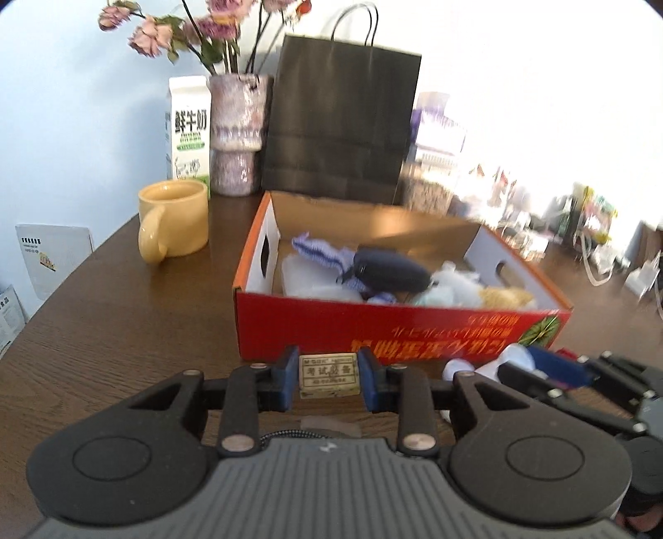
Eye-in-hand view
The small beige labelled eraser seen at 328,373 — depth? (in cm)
12.8cm
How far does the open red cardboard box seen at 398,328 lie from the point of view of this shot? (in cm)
23.0cm
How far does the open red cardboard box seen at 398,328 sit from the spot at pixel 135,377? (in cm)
21.6cm
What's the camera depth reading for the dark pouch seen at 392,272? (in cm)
27.4cm
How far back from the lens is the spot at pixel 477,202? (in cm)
60.3cm
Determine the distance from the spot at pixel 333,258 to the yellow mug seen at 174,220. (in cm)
20.1cm
